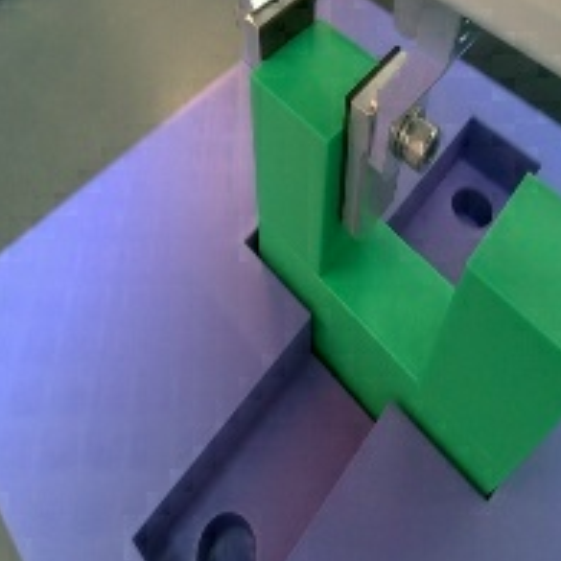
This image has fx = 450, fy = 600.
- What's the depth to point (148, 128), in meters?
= 0.276
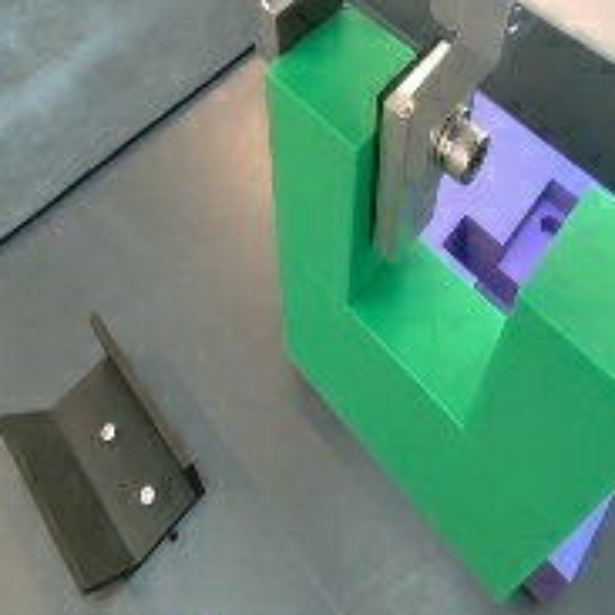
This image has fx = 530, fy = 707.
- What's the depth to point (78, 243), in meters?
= 0.481
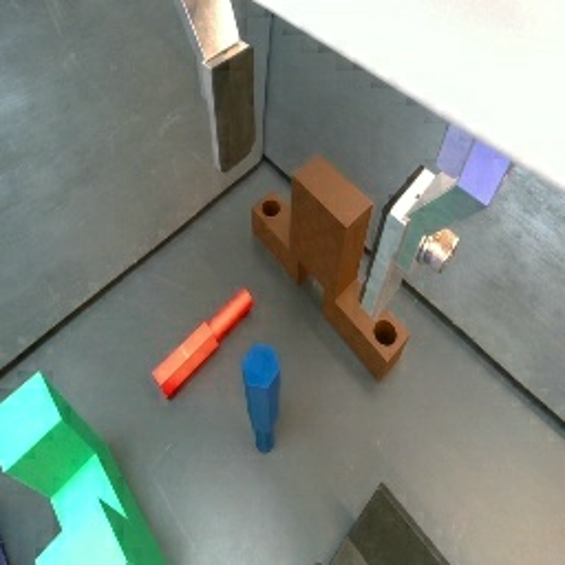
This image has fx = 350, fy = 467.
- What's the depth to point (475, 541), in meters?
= 0.246
